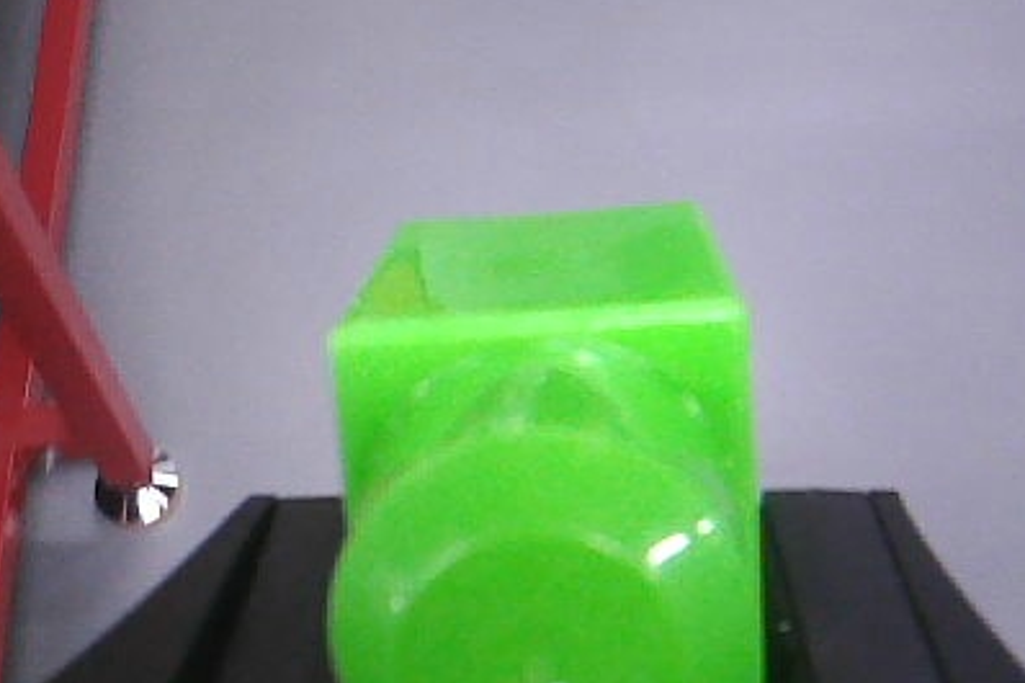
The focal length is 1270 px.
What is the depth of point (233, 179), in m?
1.456
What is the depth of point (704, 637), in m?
0.098
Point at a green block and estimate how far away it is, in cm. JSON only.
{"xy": [547, 614], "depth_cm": 9.4}
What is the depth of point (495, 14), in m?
1.625
